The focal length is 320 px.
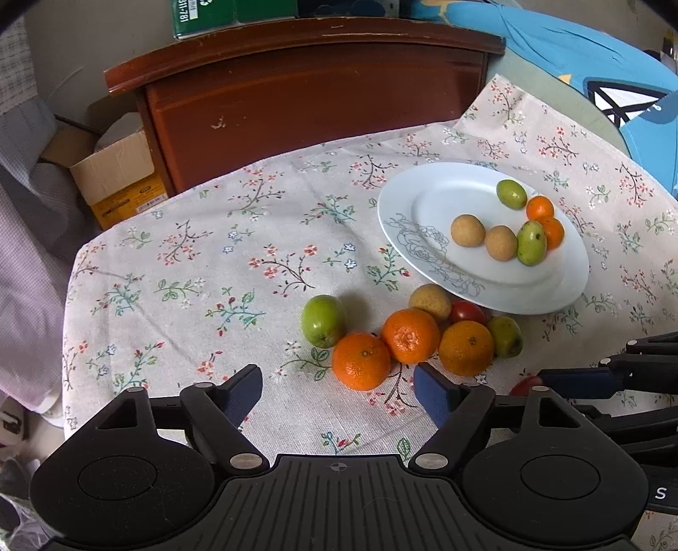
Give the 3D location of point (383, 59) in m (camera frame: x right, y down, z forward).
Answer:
(0.050, -0.268, 0.289)

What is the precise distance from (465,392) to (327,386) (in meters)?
0.10

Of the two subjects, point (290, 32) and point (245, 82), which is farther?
point (245, 82)

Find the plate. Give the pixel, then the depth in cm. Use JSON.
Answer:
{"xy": [407, 237], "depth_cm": 24.2}

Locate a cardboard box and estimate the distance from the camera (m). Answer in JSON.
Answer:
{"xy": [119, 182], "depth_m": 0.352}

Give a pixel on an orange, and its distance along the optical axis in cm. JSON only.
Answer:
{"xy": [361, 361], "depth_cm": 16.6}

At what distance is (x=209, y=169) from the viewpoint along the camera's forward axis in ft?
1.00

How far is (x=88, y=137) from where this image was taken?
1.396 ft

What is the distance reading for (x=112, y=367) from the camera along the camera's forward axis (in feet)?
0.60

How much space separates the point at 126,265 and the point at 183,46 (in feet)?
0.68

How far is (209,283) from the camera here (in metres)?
0.23

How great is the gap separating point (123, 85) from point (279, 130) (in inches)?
7.01

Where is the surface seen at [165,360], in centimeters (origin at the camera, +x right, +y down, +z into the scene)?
(-11.9, 4.6, 19.0)

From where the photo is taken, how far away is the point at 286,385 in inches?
7.17

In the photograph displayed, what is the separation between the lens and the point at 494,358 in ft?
0.61

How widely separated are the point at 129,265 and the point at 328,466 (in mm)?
278

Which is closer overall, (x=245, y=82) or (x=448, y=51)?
(x=245, y=82)

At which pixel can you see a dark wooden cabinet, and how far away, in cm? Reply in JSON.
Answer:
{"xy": [314, 106], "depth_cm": 30.7}

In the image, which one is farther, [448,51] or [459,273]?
[448,51]

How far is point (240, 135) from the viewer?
29.5 centimetres

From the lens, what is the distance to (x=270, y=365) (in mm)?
190
